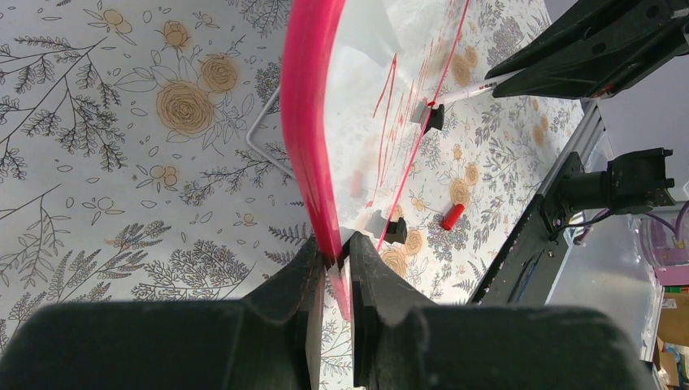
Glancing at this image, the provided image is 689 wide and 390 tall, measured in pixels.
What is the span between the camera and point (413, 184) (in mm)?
391

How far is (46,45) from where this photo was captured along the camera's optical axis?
21.0cm

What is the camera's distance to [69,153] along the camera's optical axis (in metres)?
0.210

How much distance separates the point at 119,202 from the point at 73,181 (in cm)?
2.7

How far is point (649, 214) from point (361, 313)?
1073 mm

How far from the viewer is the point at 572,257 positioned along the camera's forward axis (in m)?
0.614

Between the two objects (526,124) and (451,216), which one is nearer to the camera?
(451,216)

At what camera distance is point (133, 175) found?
22.9cm

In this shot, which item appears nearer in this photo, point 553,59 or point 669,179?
point 553,59

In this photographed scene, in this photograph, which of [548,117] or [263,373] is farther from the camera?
[548,117]

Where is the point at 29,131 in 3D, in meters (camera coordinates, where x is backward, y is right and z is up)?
(-0.201, -0.184, 0.039)

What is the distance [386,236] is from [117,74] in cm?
24.1

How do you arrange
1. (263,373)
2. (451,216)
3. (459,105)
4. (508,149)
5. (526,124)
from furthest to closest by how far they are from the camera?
(526,124) > (508,149) > (459,105) > (451,216) > (263,373)

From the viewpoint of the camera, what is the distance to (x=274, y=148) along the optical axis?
29.3 centimetres

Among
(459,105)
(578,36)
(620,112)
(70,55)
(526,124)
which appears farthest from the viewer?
(620,112)

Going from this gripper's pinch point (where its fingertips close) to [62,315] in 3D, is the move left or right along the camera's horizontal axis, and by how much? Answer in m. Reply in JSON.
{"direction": "left", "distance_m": 0.025}

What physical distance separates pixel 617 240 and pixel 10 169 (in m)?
0.982

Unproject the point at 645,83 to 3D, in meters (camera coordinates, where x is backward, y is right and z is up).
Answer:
(-0.714, 0.618, 0.239)

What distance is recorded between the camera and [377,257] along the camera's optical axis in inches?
4.39

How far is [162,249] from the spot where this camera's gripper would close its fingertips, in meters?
0.150

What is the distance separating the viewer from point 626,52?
24.5 cm

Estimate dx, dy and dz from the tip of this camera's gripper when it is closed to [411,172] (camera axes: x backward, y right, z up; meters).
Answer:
(-0.242, 0.075, 0.048)

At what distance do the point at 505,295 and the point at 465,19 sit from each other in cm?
39.4

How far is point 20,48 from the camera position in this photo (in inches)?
7.98

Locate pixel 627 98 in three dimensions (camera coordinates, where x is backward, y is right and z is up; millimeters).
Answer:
(-747, 609, 216)

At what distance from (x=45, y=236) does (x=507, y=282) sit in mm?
497

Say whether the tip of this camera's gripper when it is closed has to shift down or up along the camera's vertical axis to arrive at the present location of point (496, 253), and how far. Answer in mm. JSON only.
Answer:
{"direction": "down", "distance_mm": 56}
